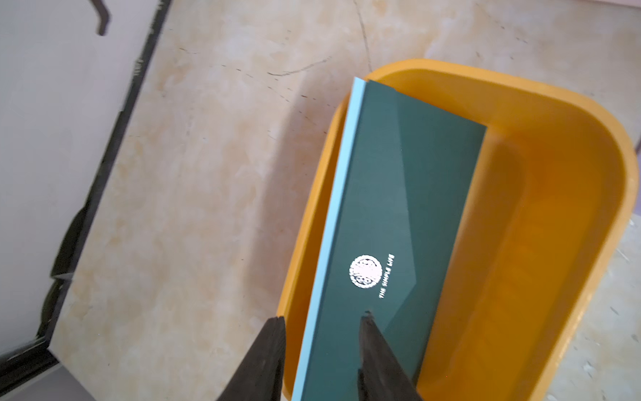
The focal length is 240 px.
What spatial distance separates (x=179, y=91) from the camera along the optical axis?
0.845ft

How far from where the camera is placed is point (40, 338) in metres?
0.368

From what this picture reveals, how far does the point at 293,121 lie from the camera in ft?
0.760

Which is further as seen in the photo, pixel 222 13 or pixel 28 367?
pixel 28 367

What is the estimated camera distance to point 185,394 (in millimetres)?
289

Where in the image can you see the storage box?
(618, 167)

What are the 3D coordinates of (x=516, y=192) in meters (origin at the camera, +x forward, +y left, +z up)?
(0.192, -0.153, 0.006)

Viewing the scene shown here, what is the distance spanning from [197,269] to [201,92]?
0.182 metres

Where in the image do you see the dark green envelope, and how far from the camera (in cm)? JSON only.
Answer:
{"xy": [397, 197], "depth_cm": 15.6}

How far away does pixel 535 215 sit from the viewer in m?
0.179

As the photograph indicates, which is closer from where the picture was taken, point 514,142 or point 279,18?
point 514,142

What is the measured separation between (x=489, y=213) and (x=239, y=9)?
0.289 metres

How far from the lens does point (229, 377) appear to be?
273mm

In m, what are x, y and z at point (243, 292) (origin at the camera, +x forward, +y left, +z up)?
(0.260, 0.084, -0.092)

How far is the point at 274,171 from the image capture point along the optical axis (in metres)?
0.240

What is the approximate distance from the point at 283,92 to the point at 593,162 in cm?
22.5

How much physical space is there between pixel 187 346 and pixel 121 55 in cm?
32.5

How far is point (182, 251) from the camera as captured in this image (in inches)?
10.76

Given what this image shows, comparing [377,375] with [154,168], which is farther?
[154,168]
